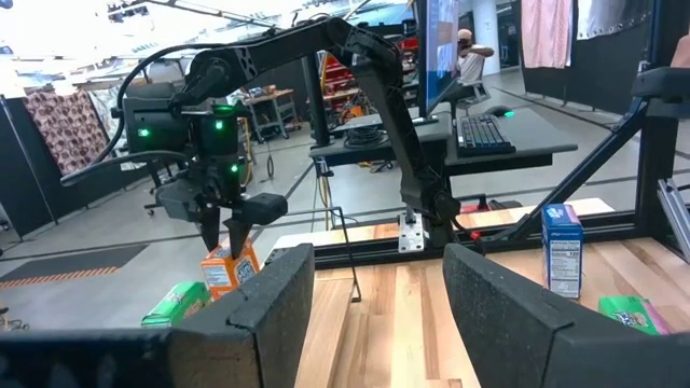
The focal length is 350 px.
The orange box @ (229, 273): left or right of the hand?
left
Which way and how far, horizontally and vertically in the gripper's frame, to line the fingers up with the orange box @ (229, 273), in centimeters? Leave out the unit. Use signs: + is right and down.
[-18.3, 21.9]
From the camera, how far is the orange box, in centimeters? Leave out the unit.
50.3
